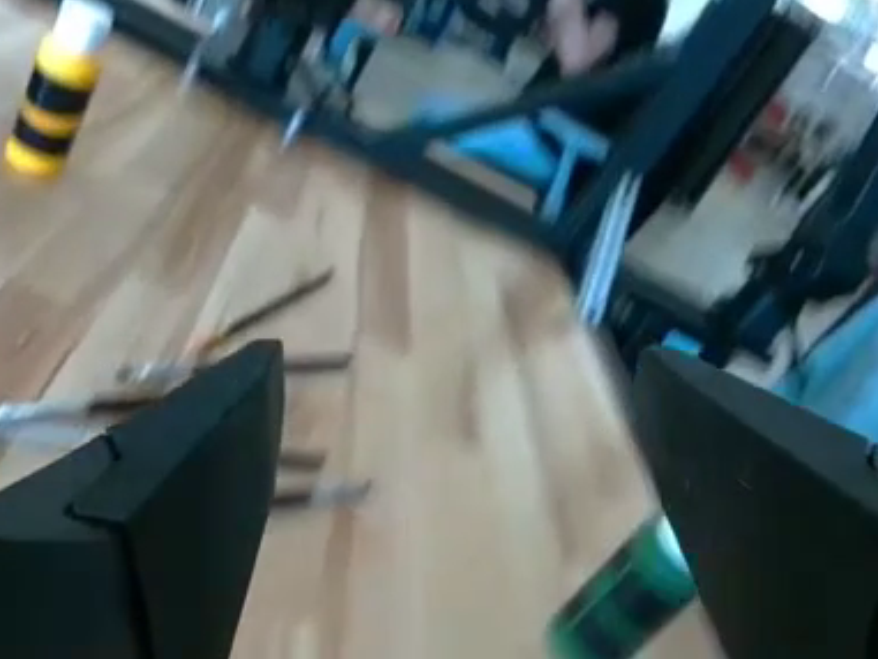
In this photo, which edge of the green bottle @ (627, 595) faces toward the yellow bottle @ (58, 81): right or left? Left.
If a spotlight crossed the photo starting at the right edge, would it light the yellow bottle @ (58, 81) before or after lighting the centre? After.
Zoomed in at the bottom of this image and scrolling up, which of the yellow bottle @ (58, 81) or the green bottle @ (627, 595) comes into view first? The green bottle.
